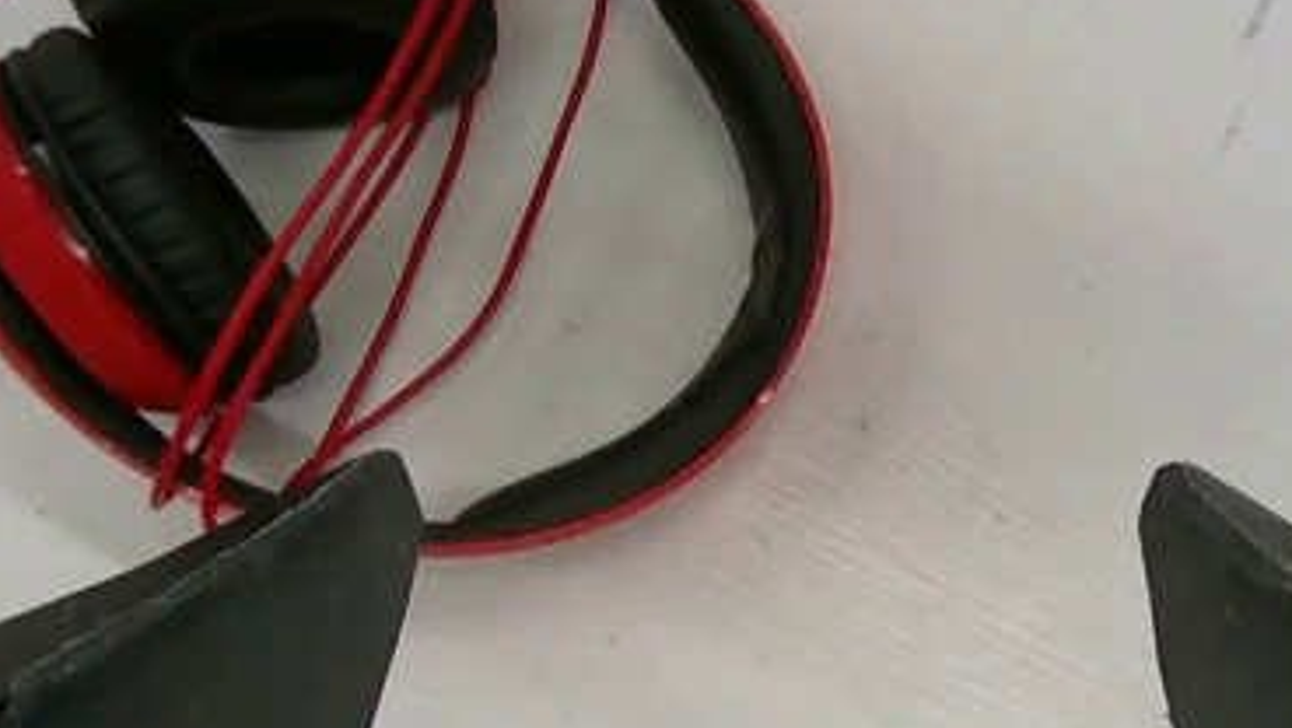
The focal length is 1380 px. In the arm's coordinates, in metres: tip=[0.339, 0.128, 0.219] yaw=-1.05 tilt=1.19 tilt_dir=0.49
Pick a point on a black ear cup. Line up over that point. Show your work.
Black ear cup: pixel (253, 12)
Going straight down, the gripper lands at: (734, 641)
Offset right in the image ≈ -0.113 m
Offset up in the image ≈ 0.128 m
Image right, in the arm's axes = (cos(yaw), sin(yaw)) = (cos(-1.05), sin(-1.05)) = (0.498, -0.867)
Image up, in the arm's axes = (-sin(yaw), cos(yaw)) = (0.867, 0.498)
Move = offset right · image right + offset up · image up = -0.113 · (0.498, -0.867) + 0.128 · (0.867, 0.498) = (0.055, 0.162) m
New position = tip + move = (0.339, 0.128) + (0.055, 0.162) = (0.394, 0.290) m
Length of the move = √(0.055² + 0.162²) = 0.171 m
Lined up before moving (within 0.02 m)? 0.171 ≥ 0.02, so no
